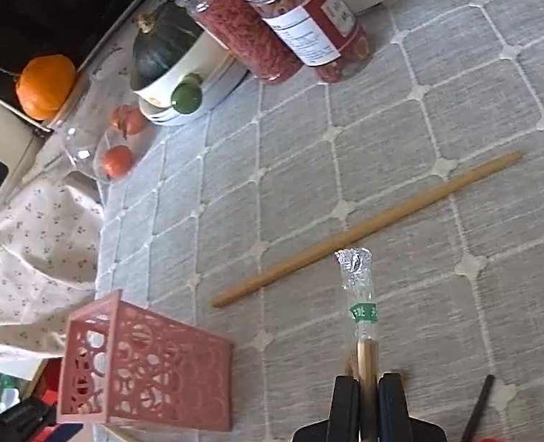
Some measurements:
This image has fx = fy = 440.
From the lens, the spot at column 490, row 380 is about 17.9 cm away.
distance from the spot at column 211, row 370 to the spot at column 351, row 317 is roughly 10.3 cm
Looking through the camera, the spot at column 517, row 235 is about 20.2 cm away.
